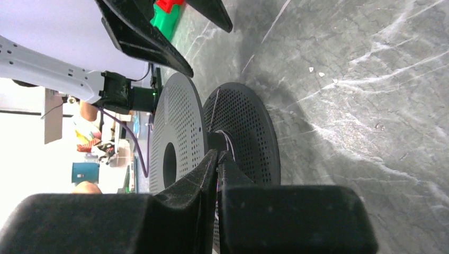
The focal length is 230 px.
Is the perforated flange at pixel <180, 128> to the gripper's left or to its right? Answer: Left.
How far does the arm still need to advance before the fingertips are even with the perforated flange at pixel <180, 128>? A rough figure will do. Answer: Approx. 52mm.
